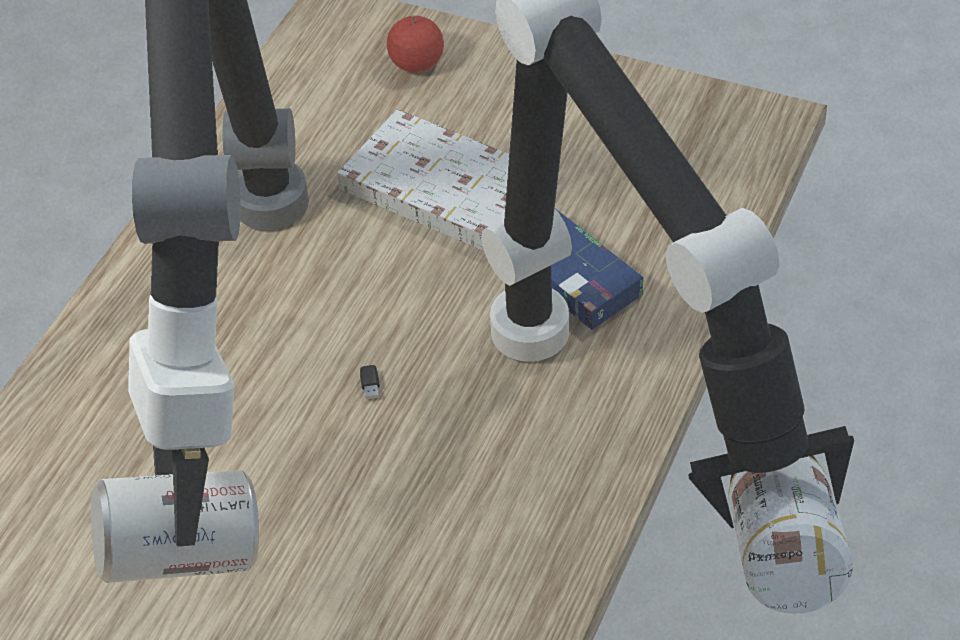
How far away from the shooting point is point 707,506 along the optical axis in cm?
273.8

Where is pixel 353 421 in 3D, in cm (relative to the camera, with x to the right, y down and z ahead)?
(-11.5, 9.2, 169.8)

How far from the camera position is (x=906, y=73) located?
10.951 ft

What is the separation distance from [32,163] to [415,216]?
161.7 centimetres

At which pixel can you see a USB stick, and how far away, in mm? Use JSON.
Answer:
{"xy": [370, 381], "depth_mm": 1715}

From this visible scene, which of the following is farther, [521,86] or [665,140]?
[521,86]

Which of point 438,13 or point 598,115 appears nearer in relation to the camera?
point 598,115

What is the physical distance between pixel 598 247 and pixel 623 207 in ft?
0.29

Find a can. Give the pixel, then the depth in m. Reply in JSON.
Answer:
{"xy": [149, 528], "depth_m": 1.312}

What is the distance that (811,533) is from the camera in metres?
1.38

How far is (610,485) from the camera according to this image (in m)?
1.64

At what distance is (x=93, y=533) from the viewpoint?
4.453ft

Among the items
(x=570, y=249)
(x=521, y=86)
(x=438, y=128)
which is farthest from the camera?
(x=438, y=128)

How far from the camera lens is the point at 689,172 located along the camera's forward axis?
135.6cm

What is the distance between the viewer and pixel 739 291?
1338 millimetres

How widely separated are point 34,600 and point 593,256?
0.60m

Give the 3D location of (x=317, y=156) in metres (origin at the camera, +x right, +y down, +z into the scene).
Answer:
(-0.168, -0.169, 1.931)

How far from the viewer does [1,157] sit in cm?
330.5

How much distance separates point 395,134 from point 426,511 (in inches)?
17.99
